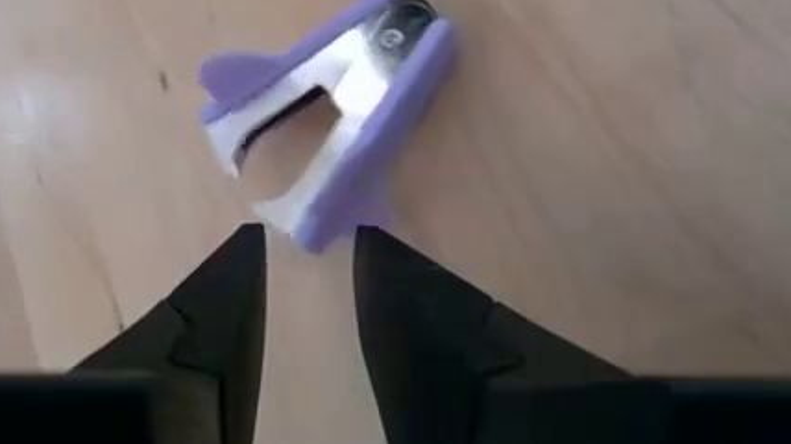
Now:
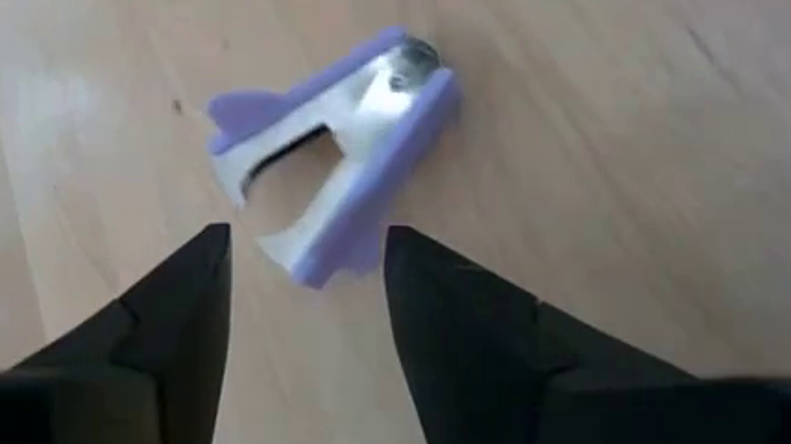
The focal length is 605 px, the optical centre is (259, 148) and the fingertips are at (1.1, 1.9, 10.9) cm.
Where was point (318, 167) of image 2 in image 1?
[313, 130]
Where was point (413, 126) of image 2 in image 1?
[411, 82]
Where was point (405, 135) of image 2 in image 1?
[403, 92]
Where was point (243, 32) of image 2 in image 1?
[229, 1]
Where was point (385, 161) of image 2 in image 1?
[383, 120]
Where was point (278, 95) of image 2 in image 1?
[270, 57]
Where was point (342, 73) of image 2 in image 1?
[338, 31]
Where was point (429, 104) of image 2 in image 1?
[427, 58]
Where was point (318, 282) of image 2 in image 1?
[319, 246]
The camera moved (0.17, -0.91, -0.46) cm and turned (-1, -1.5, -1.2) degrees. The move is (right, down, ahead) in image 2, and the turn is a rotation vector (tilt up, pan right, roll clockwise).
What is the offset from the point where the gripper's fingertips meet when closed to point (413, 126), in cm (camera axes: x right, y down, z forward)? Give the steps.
In image 1: (411, 82)
Lens distortion: small
Without the rotation = (411, 82) rotated by (1, 1.5, 1.2) degrees = (430, 74)
Disparity in y = 74 - 126 = -52 px
Pixels from centre = 74 - 148 = -74 px
Depth = (focal length · move down - pixels from centre · move ahead) / disparity = (605 · (-0.91) - (-74) · (-0.46)) / (-52) = (-550.55 - 34.04) / (-52) = -584.59 / (-52) = 11.2 cm
Right of the camera = (x - centre x) · depth / focal length = (413 - 259) · 11.2 / 605 = 2.9 cm
Down from the camera = (y - centre y) · depth / focal length = (126 - 148) · 11.2 / 605 = -0.4 cm
From the fingertips = (right, down, depth) - fingertips = (2.9, -0.4, 11.2) - (1.1, 1.9, 10.9) = (1.8, -2.3, 0.3) cm
If I closed now, would that point be between the fingertips? no
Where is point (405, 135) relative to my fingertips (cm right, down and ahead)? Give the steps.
In image 1: (403, 92)
Lens distortion: small
Without the rotation = (403, 92) rotated by (1, 1.5, 1.2) degrees = (421, 84)
Disparity in y = 84 - 135 = -51 px
Pixels from centre = 84 - 148 = -64 px
Depth = (focal length · move down - pixels from centre · move ahead) / disparity = (605 · (-0.91) - (-64) · (-0.46)) / (-51) = (-550.55 - 29.44) / (-51) = -579.99 / (-51) = 11.4 cm
Right of the camera = (x - centre x) · depth / focal length = (405 - 259) · 11.4 / 605 = 2.8 cm
Down from the camera = (y - centre y) · depth / focal length = (135 - 148) · 11.4 / 605 = -0.2 cm
From the fingertips = (right, down, depth) - fingertips = (2.8, -0.2, 11.4) - (1.1, 1.9, 10.9) = (1.7, -2.1, 0.5) cm
If I closed now, would that point be between the fingertips? maybe
